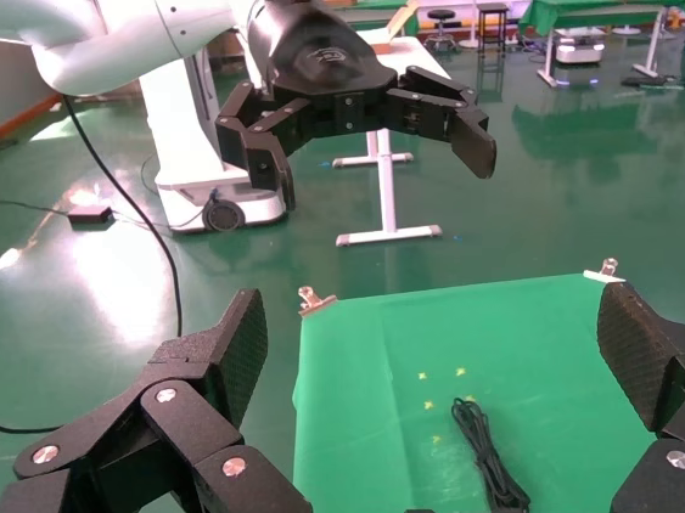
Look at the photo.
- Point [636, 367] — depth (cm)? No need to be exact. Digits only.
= 12
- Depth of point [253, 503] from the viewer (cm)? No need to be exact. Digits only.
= 8
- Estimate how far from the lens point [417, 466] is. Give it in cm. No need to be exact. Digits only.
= 65
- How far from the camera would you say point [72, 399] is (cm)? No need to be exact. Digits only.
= 90
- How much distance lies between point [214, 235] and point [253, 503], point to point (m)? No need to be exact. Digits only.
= 1.34
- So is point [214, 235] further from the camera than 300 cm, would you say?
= No
